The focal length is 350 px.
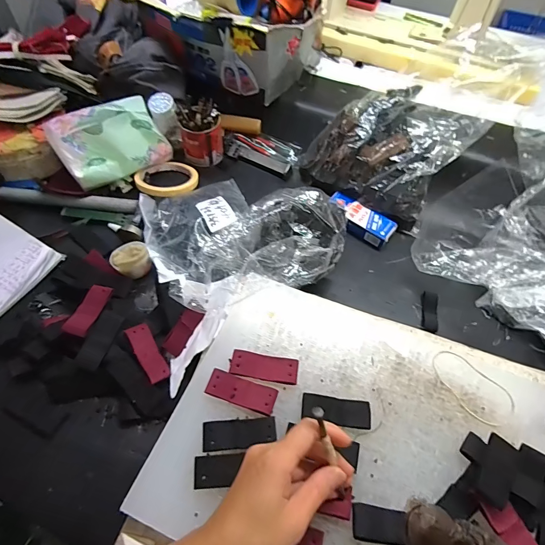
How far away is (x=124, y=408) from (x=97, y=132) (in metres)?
0.363

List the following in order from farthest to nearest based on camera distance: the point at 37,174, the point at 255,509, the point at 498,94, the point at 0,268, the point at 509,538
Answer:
1. the point at 37,174
2. the point at 498,94
3. the point at 0,268
4. the point at 509,538
5. the point at 255,509

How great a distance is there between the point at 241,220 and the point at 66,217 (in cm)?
25.5

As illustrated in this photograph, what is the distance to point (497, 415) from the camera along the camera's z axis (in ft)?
1.132

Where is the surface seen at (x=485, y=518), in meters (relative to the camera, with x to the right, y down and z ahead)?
(0.177, 0.204, 0.291)

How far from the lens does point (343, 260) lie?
50.6cm

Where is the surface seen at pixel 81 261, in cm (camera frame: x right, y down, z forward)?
(-24.7, -1.4, 45.2)

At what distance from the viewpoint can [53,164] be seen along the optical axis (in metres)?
0.555

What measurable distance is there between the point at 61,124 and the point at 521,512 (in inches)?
26.43

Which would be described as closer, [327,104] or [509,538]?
[509,538]

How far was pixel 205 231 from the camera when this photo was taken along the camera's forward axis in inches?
17.85

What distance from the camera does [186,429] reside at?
31.9 cm

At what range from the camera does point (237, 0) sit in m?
0.479

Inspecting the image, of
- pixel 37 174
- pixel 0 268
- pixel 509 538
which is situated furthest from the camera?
pixel 37 174

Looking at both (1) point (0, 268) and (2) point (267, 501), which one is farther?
(1) point (0, 268)

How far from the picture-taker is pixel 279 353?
1.215 feet

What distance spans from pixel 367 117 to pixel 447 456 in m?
0.431

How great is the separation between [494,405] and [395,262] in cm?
21.9

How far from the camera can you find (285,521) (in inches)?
9.46

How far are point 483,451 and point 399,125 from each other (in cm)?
40.7

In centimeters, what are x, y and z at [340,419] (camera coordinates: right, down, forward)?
(6.5, 14.0, 33.2)

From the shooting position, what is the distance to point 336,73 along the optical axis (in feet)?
2.082

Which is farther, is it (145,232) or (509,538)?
(145,232)
